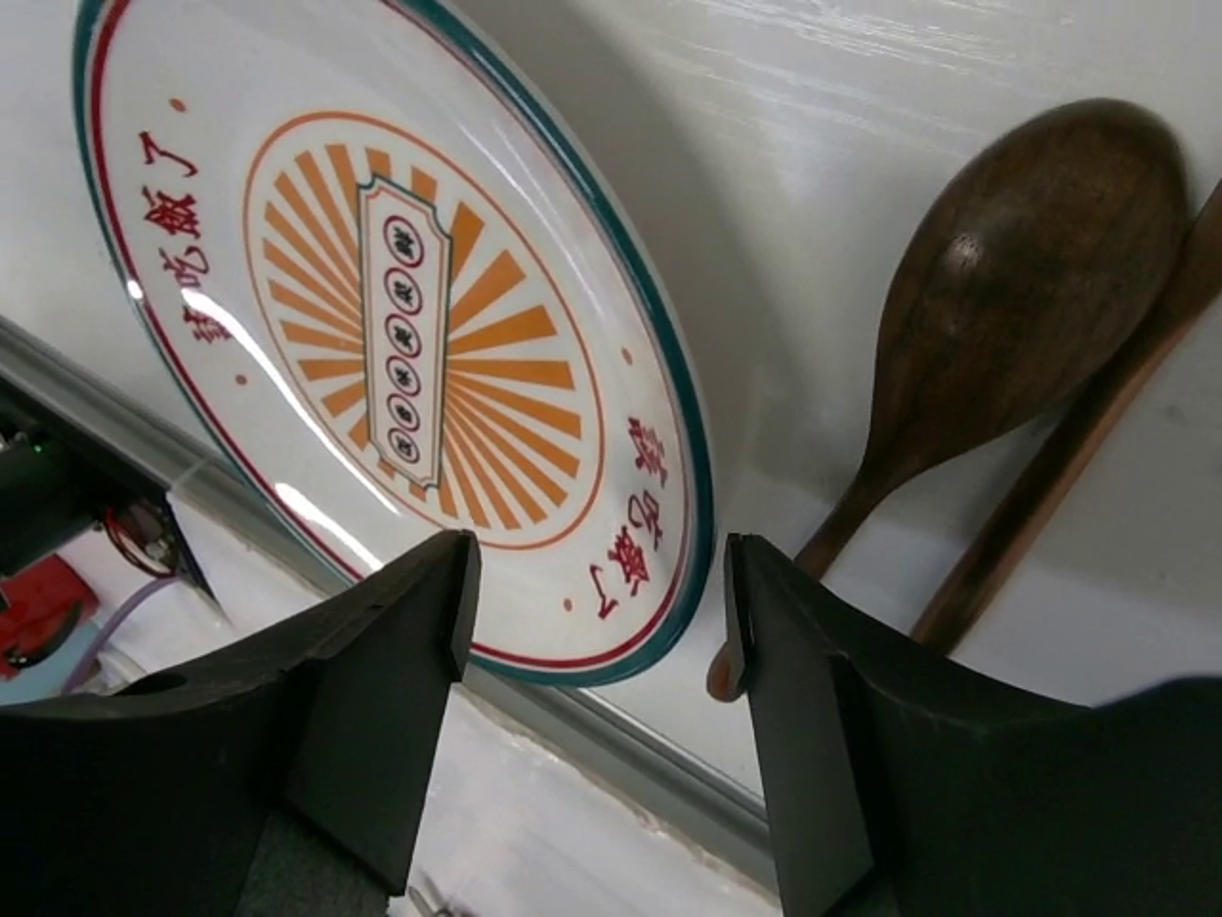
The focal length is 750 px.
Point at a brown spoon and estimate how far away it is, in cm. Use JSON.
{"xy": [1037, 262], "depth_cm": 10.0}
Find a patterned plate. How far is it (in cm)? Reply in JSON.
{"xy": [392, 287], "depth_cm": 18.6}
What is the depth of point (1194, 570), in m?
0.12
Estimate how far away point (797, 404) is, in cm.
14.5
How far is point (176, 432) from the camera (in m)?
0.34
